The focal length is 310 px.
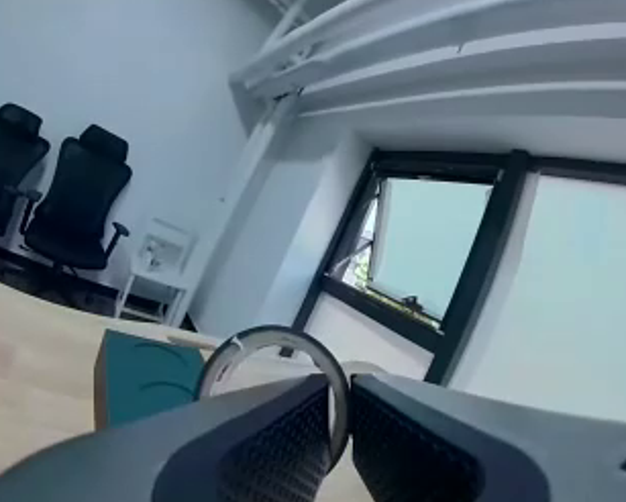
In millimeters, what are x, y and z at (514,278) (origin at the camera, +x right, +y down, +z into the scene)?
(837, 127, 1126)

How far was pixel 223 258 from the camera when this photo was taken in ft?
8.032

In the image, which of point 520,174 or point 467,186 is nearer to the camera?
point 520,174

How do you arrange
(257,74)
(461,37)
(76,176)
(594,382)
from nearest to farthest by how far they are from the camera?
(594,382) < (461,37) < (76,176) < (257,74)

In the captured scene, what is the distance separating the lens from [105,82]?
1.832 meters

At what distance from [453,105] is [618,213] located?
84.1cm

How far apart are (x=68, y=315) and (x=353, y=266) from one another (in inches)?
66.97

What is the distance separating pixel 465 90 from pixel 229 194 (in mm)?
1648

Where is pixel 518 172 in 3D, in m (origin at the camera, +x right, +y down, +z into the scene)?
(0.899, -0.337, 1.144)

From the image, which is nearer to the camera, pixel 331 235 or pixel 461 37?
pixel 461 37

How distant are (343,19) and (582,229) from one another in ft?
4.484

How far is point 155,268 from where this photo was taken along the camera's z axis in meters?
2.119

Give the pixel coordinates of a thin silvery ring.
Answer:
(274,331)

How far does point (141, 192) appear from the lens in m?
2.215

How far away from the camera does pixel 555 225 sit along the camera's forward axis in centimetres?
104.8

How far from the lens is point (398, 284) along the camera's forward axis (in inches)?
72.84

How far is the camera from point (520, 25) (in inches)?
29.32

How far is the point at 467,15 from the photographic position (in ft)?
2.746
